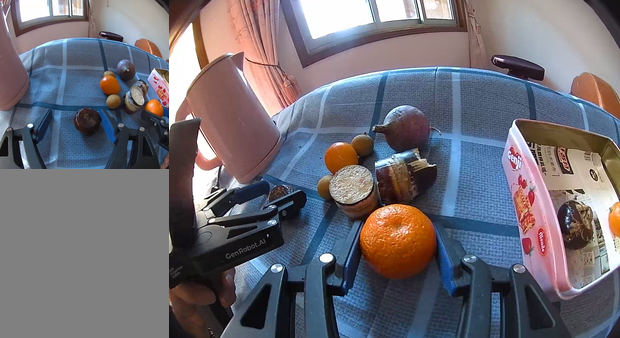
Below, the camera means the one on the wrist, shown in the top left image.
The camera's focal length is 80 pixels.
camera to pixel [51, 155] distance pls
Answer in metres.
Around 0.07 m.
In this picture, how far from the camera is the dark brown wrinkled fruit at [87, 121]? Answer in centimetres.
Around 9 cm.
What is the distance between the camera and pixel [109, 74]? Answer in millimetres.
Around 167 mm.
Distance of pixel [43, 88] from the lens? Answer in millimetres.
Around 147 mm.
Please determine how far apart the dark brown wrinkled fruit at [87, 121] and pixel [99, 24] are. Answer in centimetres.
Around 255 cm.
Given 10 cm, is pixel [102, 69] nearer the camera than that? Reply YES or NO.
NO.
